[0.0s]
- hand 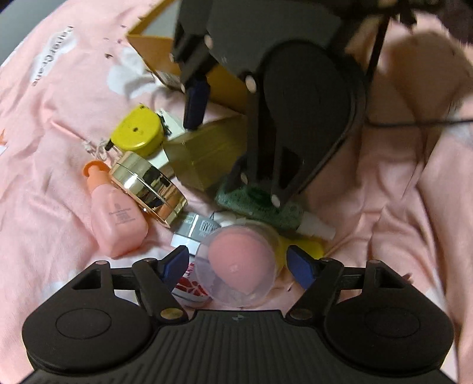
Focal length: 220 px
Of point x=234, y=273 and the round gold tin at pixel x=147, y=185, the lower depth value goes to point x=234, y=273.
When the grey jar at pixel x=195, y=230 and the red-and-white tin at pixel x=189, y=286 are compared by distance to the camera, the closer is the red-and-white tin.
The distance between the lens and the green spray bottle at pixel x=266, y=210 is 178 mm.
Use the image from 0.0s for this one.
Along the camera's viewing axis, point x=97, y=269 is 80 mm out.
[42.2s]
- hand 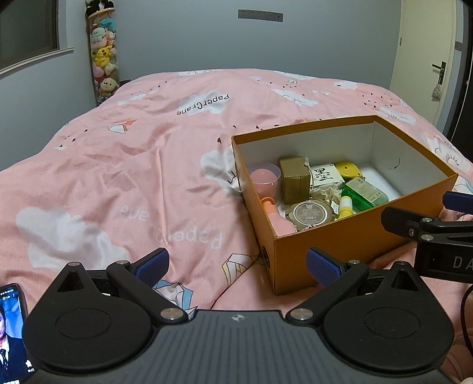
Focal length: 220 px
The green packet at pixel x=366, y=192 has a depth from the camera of 320 mm.
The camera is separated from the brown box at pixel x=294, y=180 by 336 mm.
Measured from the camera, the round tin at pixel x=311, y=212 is 309 mm away.
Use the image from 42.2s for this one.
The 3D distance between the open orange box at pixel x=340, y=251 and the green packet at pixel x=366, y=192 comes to 171 mm.
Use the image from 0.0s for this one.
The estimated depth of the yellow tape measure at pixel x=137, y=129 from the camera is 211 mm.
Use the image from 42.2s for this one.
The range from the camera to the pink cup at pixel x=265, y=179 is 350 mm.
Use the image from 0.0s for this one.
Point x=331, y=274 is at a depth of 83 mm.
